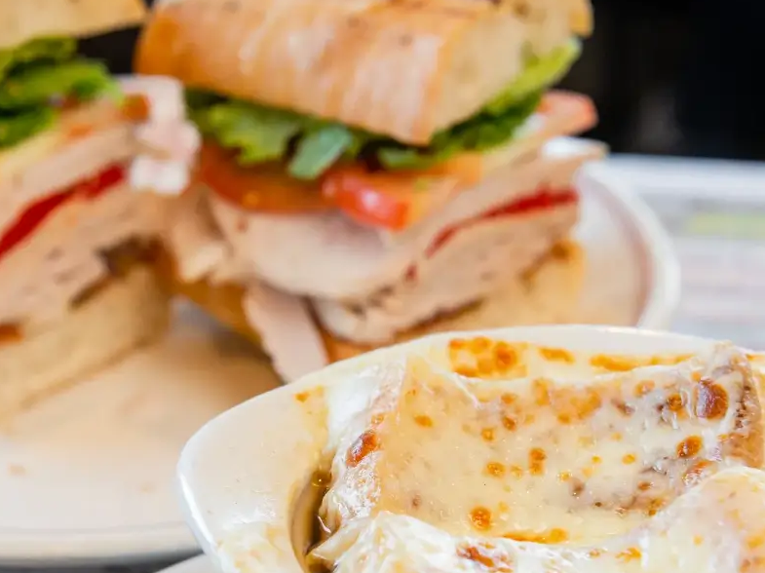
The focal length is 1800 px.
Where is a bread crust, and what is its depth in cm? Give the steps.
Pixel: (363, 32)
Endpoints: (139, 42), (591, 26)
Span in the image = √((591 - 139)² + (42 - 26)²) = 452 px
Actual span ≈ 11.2 cm
Depth = focal length · actual span / span in the image = 1800 · 11.2 / 452 = 44.6 cm
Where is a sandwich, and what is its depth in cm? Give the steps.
Pixel: (374, 146)
Endpoints: (204, 146), (595, 146)
Span in the image = 595 - 204 = 391 px
Actual span ≈ 9.8 cm
Depth = focal length · actual span / span in the image = 1800 · 9.8 / 391 = 45.1 cm
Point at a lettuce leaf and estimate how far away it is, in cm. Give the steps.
Pixel: (348, 141)
Endpoints: (203, 134), (565, 71)
Span in the image = √((565 - 203)² + (134 - 71)²) = 367 px
Actual span ≈ 9.2 cm
Depth = focal length · actual span / span in the image = 1800 · 9.2 / 367 = 45.1 cm
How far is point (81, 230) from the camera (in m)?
0.476
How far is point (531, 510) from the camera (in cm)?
27.4
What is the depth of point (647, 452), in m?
0.277
